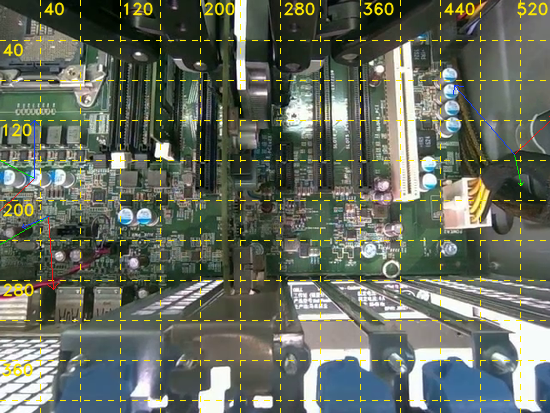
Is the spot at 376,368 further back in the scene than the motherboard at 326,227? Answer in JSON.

{"value": false}

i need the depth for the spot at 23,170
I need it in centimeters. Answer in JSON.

{"value_cm": 17.9}

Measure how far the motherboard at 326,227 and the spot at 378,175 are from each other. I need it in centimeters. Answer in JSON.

{"value_cm": 3.9}

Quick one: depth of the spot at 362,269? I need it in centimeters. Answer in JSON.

{"value_cm": 17.3}

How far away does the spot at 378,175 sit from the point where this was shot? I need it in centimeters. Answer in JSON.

{"value_cm": 17.7}

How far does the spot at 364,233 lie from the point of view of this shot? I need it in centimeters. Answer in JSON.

{"value_cm": 17.5}

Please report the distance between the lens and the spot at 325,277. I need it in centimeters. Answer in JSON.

{"value_cm": 17.4}

